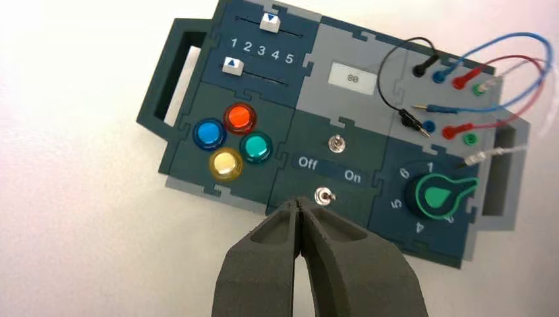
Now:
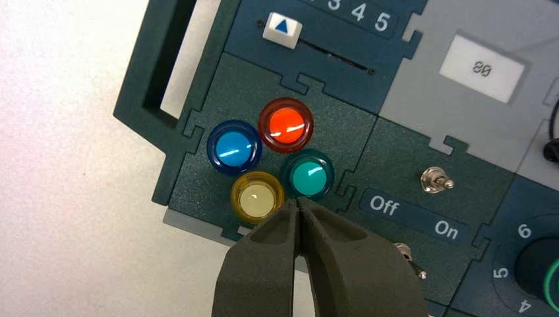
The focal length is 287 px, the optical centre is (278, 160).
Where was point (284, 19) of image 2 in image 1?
[232, 59]
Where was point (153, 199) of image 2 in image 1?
[159, 171]
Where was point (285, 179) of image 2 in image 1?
[242, 149]
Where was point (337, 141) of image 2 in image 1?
[272, 125]
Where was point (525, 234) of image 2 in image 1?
[405, 175]
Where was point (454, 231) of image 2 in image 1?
[358, 177]
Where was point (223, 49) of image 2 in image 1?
[201, 79]
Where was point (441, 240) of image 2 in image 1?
[351, 183]
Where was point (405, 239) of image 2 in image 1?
[327, 185]
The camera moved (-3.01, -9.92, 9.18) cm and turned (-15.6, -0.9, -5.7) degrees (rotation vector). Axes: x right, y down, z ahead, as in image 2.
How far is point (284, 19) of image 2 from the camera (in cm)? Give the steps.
Match in image 1: (232, 59)
Lens distortion: small
Without the rotation = (232, 59) rotated by (15.6, 0.9, 5.7) degrees = (246, -45)
Parallax in y = -45 - 19 = -64 px
Pixels from centre = -45 - 160 = -205 px
Depth = (focal length · move down - pixels from centre · move ahead) / parallax = (287 · (-9.92) - (-205) · 9.18) / (-64) = (-2847.04 - (-1881.9)) / (-64) = -965.14 / (-64) = 15.1 cm
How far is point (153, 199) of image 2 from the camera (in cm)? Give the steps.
Match in image 1: (159, 171)
Lens distortion: small
Without the rotation = (159, 171) rotated by (15.6, 0.9, 5.7) degrees = (164, 80)
Parallax in y = 80 - 199 = -119 px
Pixels from centre = 80 - 160 = -80 px
Depth = (focal length · move down - pixels from centre · move ahead) / parallax = (287 · (-9.92) - (-80) · 9.18) / (-119) = (-2847.04 - (-734.4)) / (-119) = -2112.64 / (-119) = 17.8 cm
